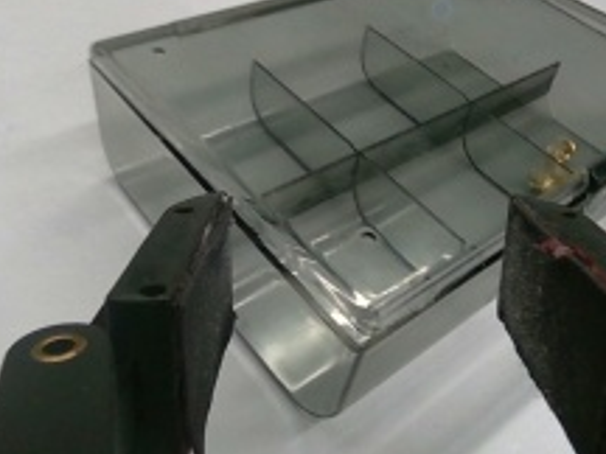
Where along the depth axis is pixel (x=481, y=318), counting from the camera, in cm?
19.5 cm.
how far pixel (x=382, y=180) from pixel (x=596, y=135)
Give it in cm.
10.3 cm.
Give a pixel on any dividers, and its distance along the optical axis in cm.
(x=380, y=161), 21.5 cm
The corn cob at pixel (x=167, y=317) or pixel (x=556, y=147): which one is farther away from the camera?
No corn cob in this image.
